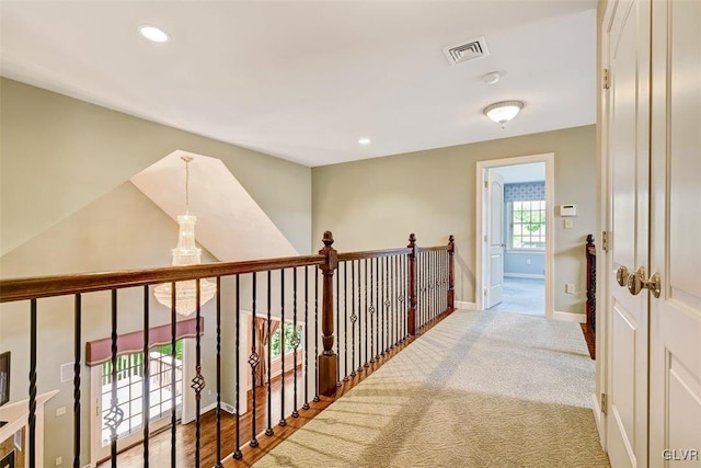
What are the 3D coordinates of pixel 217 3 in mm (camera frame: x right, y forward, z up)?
(-728, 1758, 1258)

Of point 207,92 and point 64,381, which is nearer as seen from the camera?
point 207,92

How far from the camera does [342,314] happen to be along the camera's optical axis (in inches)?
207

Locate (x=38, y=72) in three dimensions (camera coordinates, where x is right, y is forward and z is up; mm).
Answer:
(-2370, 2445, 1225)

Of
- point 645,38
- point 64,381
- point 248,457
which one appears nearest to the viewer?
point 645,38

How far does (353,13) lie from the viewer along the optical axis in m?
1.83

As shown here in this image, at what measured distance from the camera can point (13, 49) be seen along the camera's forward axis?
7.08 feet

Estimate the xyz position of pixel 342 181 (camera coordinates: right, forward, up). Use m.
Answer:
(-0.14, 5.48, 0.90)

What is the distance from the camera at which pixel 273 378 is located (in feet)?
26.2

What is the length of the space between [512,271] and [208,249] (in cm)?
717

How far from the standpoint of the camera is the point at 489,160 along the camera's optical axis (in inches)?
165

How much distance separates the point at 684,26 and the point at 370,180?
4.52 metres

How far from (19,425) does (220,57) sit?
15.5 ft

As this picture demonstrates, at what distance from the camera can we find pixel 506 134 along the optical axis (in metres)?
3.97

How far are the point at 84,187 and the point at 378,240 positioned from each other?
366 centimetres

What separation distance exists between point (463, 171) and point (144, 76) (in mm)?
3675

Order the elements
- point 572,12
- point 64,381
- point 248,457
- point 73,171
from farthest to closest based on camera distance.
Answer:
point 64,381 → point 73,171 → point 572,12 → point 248,457

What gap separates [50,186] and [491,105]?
13.2ft

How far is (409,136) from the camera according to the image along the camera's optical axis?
404 cm

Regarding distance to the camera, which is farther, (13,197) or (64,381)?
(64,381)

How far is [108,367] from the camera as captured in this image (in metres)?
5.26

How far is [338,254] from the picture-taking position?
7.28 ft
